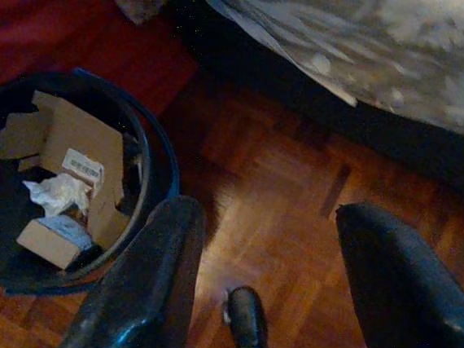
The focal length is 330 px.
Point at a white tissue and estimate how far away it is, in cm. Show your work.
Pixel: (57, 193)
Opposite edges: (30, 196), (85, 193)
Apparent size = sqrt((85 - 30)^2 + (196 - 193)^2) = 55 px
Actual size: about 9.8 cm
Depth = focal length * actual size / apparent size = 330 * 9.8 / 55 = 58.8 cm
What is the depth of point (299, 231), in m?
0.703
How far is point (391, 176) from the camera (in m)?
0.713
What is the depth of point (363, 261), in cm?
8.3
